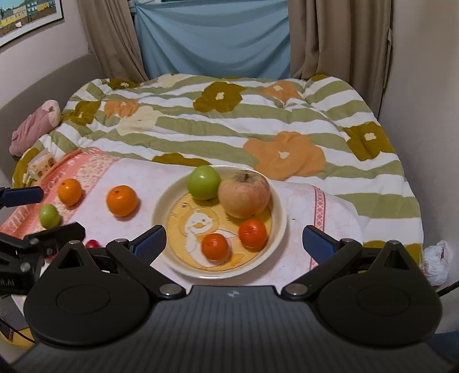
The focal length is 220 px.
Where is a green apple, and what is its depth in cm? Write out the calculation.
Pixel: (203, 182)
Opposite edges: (198, 199), (208, 165)
Apparent span = √((208 - 198)² + (199 - 165)²) = 35 px
Physical span ≈ 5.6 cm
Depth = focal length × physical span / apparent span = 220 × 5.6 / 35 = 35.2 cm
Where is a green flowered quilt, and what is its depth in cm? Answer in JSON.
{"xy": [313, 131], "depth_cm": 74.3}
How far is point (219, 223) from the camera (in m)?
0.319
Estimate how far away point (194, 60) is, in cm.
141.1
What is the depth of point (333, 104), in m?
0.890
